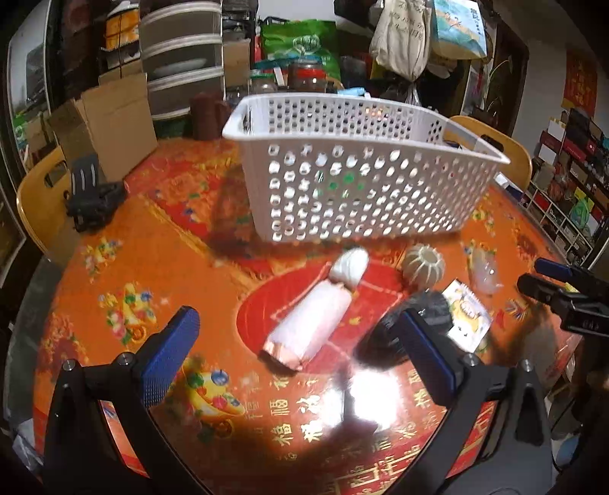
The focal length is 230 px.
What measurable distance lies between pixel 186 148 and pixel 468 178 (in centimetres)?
52.1

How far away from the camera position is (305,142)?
0.495 ft

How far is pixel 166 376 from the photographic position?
0.07 metres

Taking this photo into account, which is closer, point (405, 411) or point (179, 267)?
point (405, 411)

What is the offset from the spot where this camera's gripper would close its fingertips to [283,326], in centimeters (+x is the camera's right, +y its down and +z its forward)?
(-1.0, 2.4, 2.3)

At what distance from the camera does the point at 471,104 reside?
1.47m

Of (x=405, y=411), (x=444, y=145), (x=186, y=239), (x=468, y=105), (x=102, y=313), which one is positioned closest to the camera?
(x=405, y=411)

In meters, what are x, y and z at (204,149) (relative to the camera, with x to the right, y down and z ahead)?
(-0.198, -0.195, 0.444)

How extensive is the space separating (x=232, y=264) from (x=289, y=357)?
4.69 inches

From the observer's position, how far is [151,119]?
0.41 metres

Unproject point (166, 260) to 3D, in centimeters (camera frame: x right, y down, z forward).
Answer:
(-14.4, 2.1, 22.6)

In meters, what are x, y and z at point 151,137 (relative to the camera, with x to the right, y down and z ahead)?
(-0.343, -0.241, 0.432)

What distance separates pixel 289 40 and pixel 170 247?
43.72 inches

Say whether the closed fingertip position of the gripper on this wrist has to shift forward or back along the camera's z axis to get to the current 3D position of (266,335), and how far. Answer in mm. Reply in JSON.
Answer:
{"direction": "forward", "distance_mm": 44}

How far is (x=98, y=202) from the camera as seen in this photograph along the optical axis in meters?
0.24

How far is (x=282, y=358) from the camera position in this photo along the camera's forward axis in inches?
5.36

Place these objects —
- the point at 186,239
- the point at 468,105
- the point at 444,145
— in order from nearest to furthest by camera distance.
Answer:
the point at 186,239, the point at 444,145, the point at 468,105

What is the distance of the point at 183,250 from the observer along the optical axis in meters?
0.24

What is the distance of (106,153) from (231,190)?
10.37 inches

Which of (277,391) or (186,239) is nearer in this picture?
(277,391)

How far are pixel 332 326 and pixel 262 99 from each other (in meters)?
0.30

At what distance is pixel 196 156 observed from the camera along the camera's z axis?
0.41 meters

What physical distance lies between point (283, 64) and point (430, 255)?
1.07 meters

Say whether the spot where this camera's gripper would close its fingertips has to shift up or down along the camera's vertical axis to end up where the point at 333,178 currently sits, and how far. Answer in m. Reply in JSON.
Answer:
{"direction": "up", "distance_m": 0.083}

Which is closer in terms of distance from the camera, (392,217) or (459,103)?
(392,217)

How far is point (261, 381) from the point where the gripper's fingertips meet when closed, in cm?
7.4

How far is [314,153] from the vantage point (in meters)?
0.16
